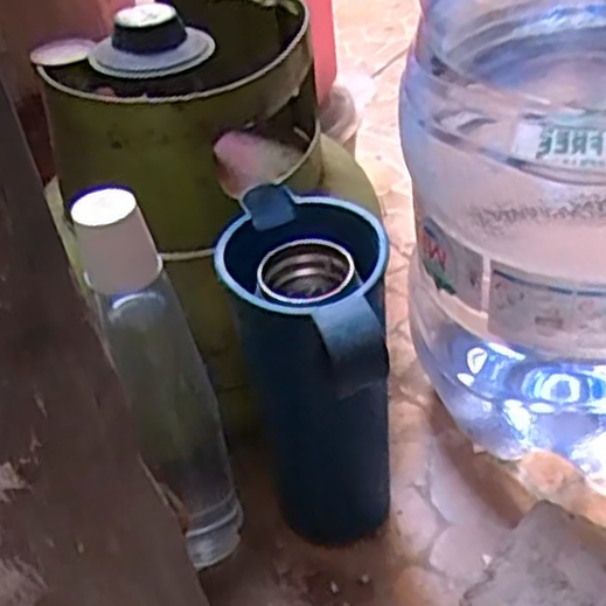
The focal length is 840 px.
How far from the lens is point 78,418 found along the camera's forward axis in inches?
12.98

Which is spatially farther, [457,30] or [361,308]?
[457,30]

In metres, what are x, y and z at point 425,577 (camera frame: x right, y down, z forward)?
(0.082, 0.184, 0.548)

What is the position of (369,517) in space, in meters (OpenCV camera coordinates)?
(0.047, 0.151, 0.579)

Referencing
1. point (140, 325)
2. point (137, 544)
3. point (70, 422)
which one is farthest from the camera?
point (140, 325)

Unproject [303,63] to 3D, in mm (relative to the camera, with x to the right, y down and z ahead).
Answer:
(1, -144, 528)

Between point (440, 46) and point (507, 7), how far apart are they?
0.048m

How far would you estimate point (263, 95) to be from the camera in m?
0.492

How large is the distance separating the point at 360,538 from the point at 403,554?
0.109ft

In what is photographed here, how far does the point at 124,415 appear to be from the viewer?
1.180 feet

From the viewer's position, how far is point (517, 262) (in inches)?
18.56

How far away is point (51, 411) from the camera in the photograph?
315mm

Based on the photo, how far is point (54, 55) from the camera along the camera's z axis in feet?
1.819

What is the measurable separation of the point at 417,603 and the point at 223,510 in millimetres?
146

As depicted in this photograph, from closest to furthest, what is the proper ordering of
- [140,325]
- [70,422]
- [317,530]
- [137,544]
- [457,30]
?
[70,422] → [137,544] → [140,325] → [457,30] → [317,530]

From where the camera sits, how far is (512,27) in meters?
0.523

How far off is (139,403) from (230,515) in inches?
5.24

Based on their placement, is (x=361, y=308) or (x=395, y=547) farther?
(x=395, y=547)

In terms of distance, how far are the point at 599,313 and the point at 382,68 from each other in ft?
2.267

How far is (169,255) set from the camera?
53.1 centimetres

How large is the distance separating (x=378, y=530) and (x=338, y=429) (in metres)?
0.085

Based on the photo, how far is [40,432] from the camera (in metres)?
0.310

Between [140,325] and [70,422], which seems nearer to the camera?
[70,422]
